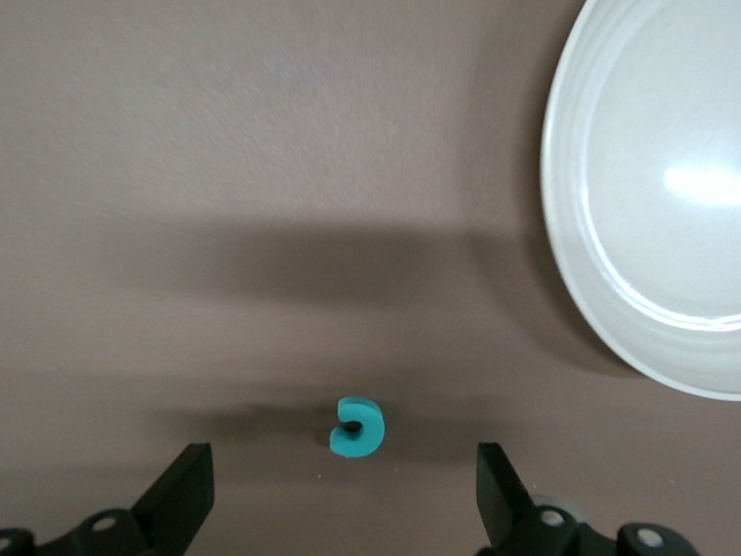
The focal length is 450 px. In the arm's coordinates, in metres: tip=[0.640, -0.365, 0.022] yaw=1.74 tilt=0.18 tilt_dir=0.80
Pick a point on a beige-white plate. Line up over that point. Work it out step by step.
Beige-white plate: at (647, 197)
Spot straight below the gripper: (343, 415)
Gap right in the image ≈ 0.133 m
Gap up in the image ≈ 0.088 m
Image right, in the arm's axes = (cos(yaw), sin(yaw)) = (cos(1.74), sin(1.74)) = (-0.168, 0.986)
Image up, in the arm's axes = (-sin(yaw), cos(yaw)) = (-0.986, -0.168)
Move = gap right × image right + gap up × image up = 0.133 × (-0.168, 0.986) + 0.088 × (-0.986, -0.168) = (-0.109, 0.116) m
Target = tip + move = (0.640, -0.365) + (-0.109, 0.116) = (0.531, -0.249) m
Length of the move = √((-0.109)² + 0.116²) = 0.159 m
Lined up before moving (within 0.02 m)? 0.159 ≥ 0.02, so no
